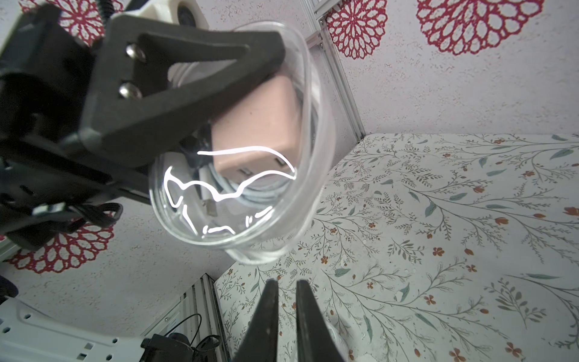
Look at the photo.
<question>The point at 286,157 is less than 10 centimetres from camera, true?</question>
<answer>yes</answer>
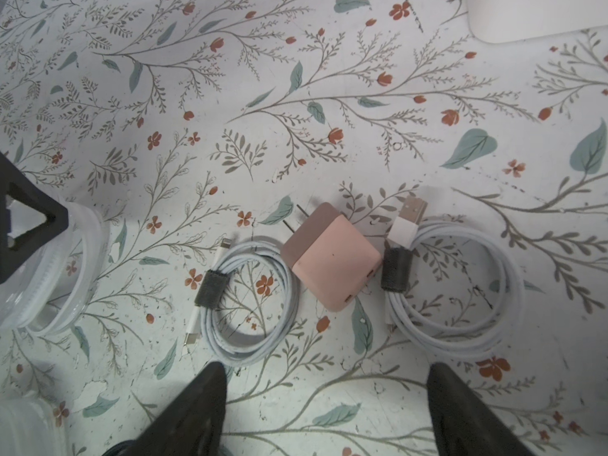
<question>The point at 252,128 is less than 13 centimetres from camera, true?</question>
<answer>no</answer>
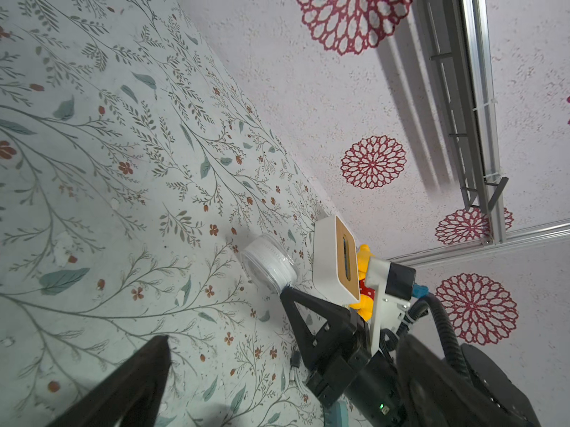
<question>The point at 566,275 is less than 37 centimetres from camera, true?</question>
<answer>no</answer>
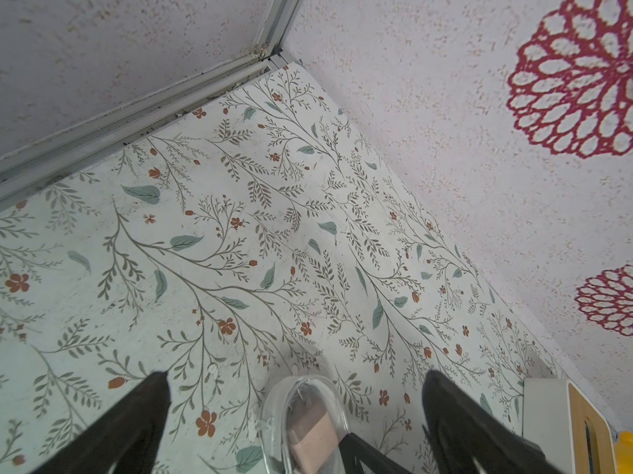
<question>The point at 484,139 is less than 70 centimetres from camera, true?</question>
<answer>yes</answer>
